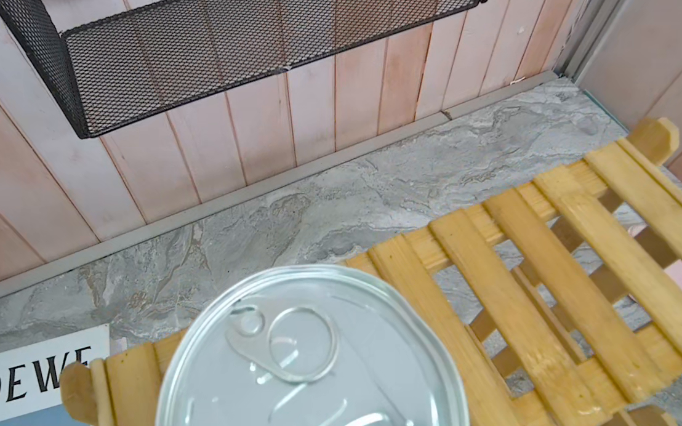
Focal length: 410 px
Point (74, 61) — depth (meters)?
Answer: About 0.298 meters from the camera.
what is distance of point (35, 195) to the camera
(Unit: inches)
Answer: 17.0 inches.
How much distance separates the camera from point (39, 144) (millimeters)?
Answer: The depth is 399 millimeters.
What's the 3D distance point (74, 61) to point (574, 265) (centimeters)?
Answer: ~34.1 centimeters
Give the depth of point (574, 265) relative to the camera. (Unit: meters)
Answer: Roughly 0.191 meters from the viewpoint.
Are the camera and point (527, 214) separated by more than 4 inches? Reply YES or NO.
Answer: YES
